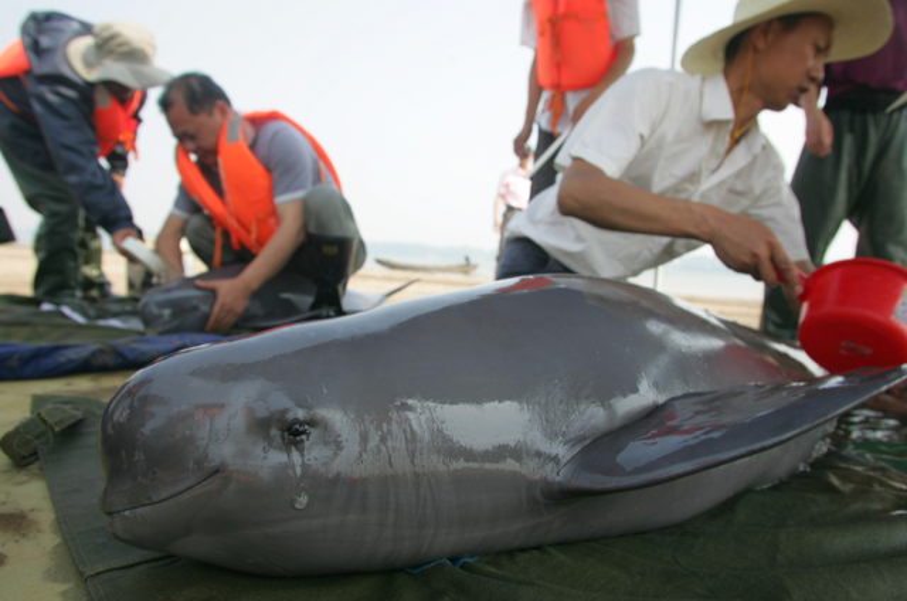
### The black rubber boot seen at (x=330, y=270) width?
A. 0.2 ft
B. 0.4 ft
B

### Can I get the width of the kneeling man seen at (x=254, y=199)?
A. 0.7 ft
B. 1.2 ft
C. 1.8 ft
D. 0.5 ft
C

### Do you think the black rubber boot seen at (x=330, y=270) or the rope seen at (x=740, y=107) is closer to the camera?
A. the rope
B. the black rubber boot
A

